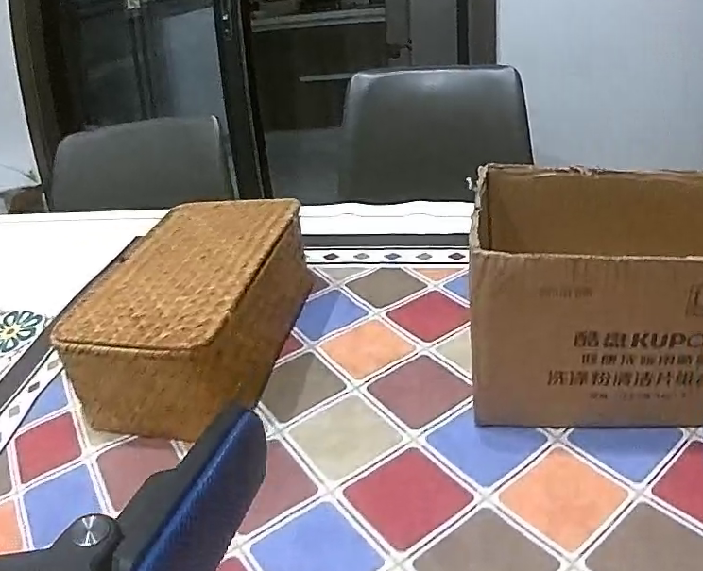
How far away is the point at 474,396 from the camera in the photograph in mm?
402

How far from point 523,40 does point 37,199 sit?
5.444ft

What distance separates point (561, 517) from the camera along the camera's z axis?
336 millimetres

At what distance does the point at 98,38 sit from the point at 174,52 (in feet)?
1.011

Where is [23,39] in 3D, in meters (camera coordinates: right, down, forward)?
(-1.167, -0.782, 1.624)

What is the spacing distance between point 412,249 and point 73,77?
167.8 centimetres

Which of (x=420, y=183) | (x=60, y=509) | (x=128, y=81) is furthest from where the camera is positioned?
(x=128, y=81)

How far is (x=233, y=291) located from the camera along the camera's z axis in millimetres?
454

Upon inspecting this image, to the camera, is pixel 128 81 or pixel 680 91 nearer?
pixel 680 91

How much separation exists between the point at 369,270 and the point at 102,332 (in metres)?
0.316

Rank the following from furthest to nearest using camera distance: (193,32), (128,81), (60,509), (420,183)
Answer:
1. (128,81)
2. (193,32)
3. (420,183)
4. (60,509)

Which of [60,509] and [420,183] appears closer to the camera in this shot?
[60,509]

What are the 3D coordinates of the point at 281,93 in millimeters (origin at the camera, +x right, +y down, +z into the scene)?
(-480, -1192, 3535)

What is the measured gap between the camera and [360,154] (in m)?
1.176

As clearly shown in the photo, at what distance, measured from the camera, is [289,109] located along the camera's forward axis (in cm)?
357.2

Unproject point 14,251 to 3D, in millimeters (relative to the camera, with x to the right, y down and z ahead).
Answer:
(-561, -45, 840)

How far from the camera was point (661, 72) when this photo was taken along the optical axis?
1262 mm

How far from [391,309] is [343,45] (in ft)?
10.183

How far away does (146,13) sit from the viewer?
5.289 feet

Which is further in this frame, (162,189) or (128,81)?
(128,81)

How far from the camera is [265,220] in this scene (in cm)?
56.7

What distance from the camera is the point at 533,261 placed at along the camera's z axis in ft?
1.083

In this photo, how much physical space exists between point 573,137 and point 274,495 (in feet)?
4.324
